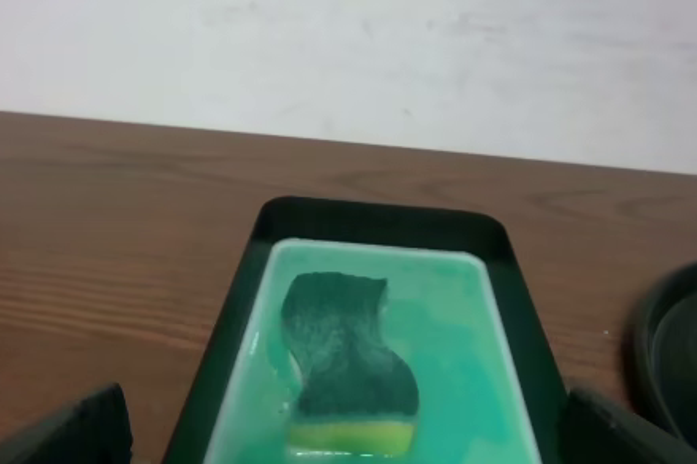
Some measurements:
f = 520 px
finger-to-dish at 486,339 gap:
0.265 m
